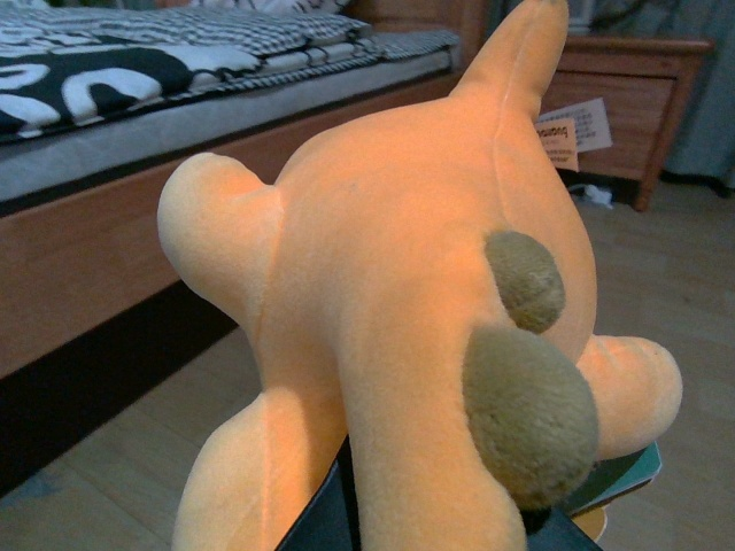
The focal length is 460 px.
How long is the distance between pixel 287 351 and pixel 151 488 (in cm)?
68.3

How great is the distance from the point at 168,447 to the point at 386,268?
77.2 centimetres

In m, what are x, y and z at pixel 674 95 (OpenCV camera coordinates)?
(1.014, -0.609, 1.492)

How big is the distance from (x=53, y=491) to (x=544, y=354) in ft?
2.668

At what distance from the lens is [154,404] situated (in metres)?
0.808

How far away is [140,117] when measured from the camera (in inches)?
22.75

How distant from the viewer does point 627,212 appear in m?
1.504

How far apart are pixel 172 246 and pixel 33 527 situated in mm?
695

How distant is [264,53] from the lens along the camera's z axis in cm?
77.6

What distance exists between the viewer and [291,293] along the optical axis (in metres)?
0.108

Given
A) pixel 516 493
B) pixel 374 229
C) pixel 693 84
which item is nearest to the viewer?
pixel 516 493

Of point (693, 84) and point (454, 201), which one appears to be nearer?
point (454, 201)

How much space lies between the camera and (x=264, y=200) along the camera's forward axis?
0.127 meters

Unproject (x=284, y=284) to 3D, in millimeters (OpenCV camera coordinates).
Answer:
(-20, 1, 110)

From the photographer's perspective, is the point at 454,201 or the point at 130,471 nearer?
the point at 454,201

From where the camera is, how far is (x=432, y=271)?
6.9 centimetres

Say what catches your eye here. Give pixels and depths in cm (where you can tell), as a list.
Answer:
- toy (402, 287): 7.0 cm
- white tag (571, 129)

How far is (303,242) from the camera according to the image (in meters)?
0.108
